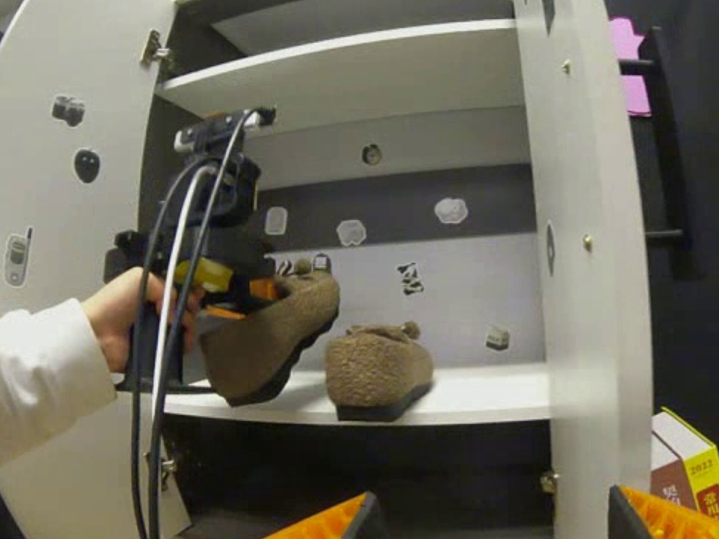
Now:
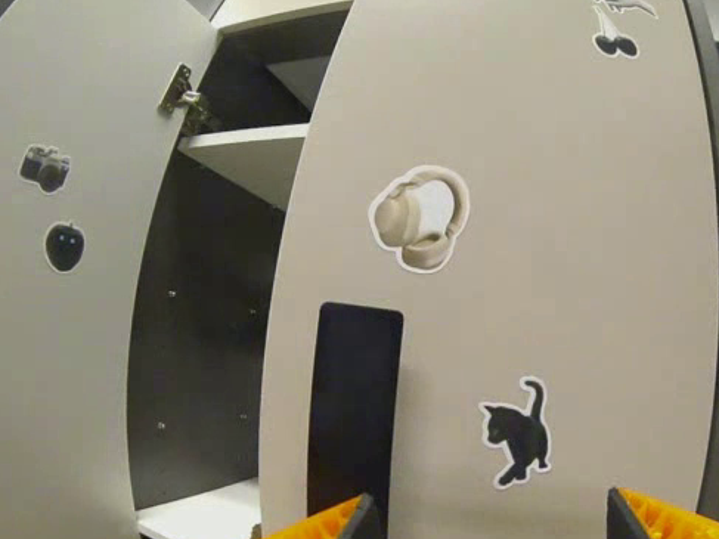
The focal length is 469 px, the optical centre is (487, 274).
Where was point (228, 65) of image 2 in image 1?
[183, 27]
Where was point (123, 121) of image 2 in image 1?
[117, 74]
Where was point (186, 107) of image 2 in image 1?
[160, 60]
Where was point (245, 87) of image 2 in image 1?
[197, 42]
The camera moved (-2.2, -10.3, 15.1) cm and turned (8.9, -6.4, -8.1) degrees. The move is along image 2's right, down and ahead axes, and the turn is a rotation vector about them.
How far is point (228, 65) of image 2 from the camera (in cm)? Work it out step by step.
Match in image 1: (183, 27)
Lens distortion: too large to triangulate
Estimated depth ≈ 43.0 cm
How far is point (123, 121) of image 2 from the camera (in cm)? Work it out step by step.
Match in image 1: (117, 74)
Lens distortion: too large to triangulate
Estimated depth ≈ 30.3 cm
